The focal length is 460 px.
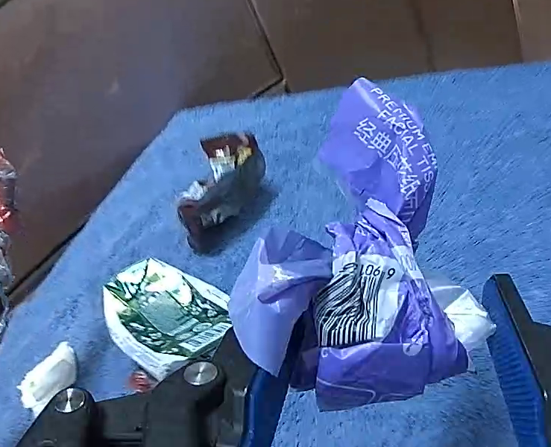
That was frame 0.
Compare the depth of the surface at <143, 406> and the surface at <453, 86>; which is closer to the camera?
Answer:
The surface at <143, 406>.
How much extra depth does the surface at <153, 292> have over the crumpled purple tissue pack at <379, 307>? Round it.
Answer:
23 cm.
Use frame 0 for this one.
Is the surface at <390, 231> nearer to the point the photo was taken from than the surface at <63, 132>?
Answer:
Yes.
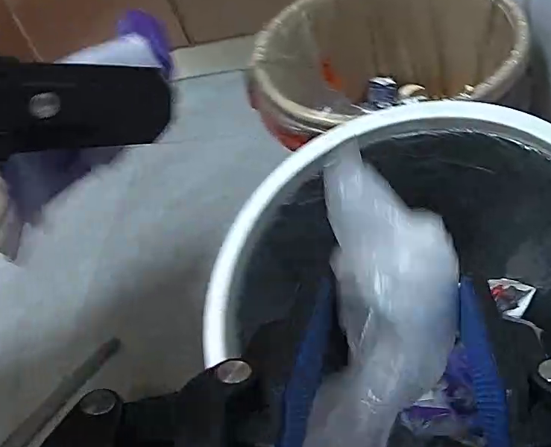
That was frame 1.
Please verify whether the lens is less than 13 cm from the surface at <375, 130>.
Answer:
No.
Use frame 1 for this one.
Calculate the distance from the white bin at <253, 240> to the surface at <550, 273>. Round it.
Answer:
21 cm.
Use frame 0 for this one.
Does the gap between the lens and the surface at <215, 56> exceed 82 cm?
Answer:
No.
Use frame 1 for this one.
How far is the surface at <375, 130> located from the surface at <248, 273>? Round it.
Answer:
12 cm.
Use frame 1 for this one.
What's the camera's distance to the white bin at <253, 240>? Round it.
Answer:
28 cm.
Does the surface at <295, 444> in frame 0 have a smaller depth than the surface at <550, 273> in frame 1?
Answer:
Yes.
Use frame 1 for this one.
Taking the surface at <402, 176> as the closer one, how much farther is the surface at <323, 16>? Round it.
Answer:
20 cm.
